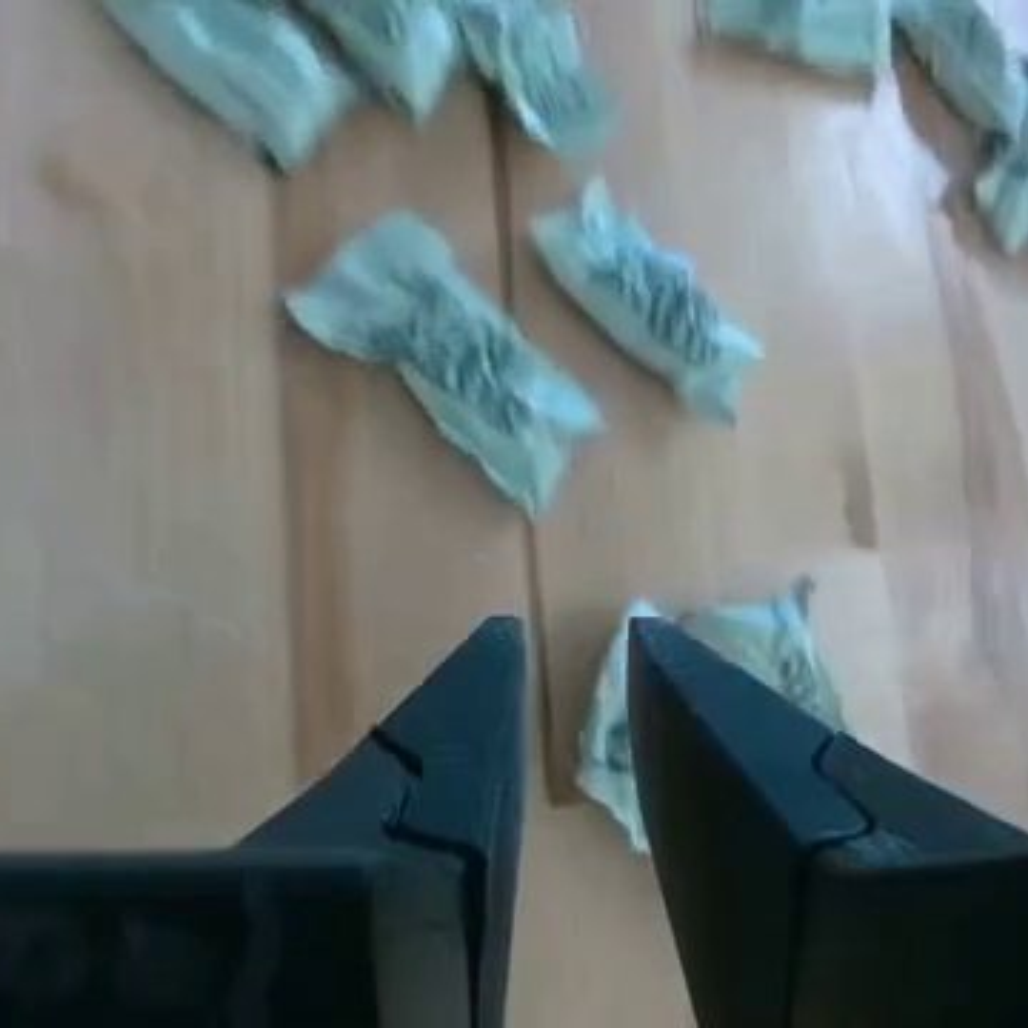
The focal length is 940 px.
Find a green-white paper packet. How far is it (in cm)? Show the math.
Location: (389, 309)
Opposite edges: (338, 254), (572, 446)
Apparent size = √((572 - 338)² + (446 - 254)²) = 303 px
Real size ≈ 5.4 cm
Distance from the camera = focal length · real size / apparent size = 940 · 5.4 / 303 = 16.8 cm
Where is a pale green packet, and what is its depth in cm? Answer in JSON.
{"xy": [232, 47], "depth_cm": 15.9}
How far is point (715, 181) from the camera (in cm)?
20.7
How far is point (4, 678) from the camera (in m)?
0.132
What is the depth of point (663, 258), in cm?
18.9
